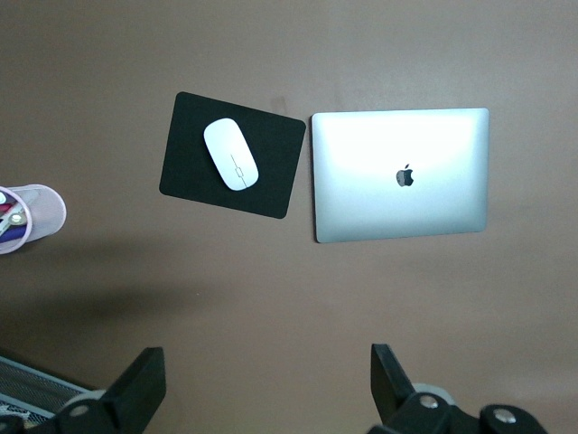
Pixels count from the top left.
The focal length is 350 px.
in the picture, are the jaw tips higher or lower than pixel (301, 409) higher
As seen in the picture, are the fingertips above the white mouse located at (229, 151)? no
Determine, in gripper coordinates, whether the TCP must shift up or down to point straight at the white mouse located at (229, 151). up
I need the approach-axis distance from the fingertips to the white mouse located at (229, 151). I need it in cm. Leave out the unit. 38.5
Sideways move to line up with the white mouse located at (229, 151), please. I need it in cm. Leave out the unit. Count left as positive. 8.5
